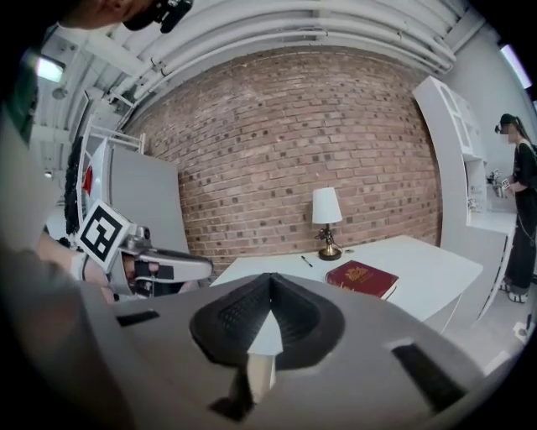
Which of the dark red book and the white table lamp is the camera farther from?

The white table lamp.

